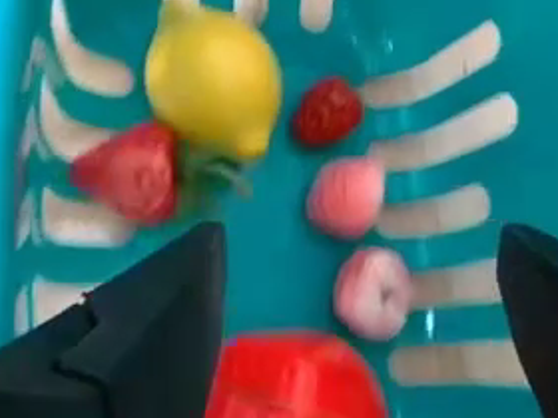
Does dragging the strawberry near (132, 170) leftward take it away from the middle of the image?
Yes
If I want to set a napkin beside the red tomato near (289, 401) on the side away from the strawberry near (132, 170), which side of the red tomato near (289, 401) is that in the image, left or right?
Right
